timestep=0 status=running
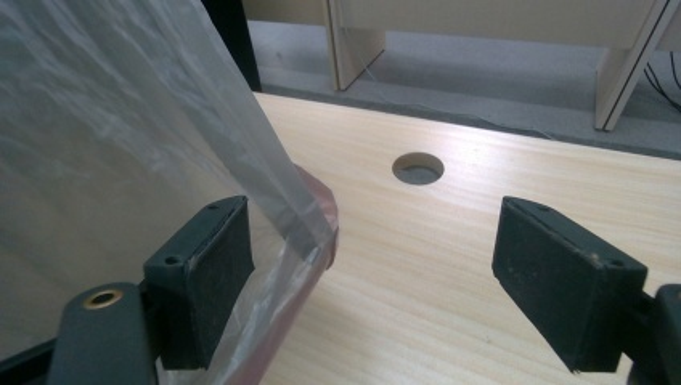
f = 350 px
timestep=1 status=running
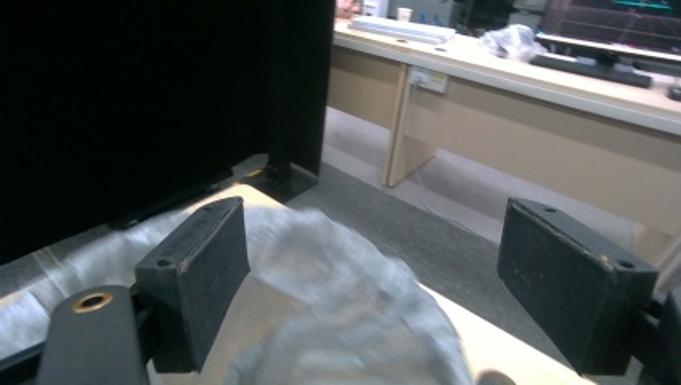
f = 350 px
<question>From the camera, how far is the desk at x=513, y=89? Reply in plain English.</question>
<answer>Around 132.4 centimetres.</answer>
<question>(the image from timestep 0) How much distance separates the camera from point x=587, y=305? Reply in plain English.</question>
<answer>Depth: 6.7 centimetres.</answer>
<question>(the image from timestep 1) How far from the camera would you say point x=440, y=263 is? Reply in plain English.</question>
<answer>Estimated at 144.9 centimetres.</answer>
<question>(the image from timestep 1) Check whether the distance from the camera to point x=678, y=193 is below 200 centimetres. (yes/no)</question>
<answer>yes</answer>
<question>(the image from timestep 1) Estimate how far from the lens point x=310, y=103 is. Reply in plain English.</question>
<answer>Looks like 150.7 centimetres.</answer>
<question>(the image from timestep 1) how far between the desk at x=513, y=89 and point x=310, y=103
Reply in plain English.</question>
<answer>Just about 80.7 centimetres.</answer>
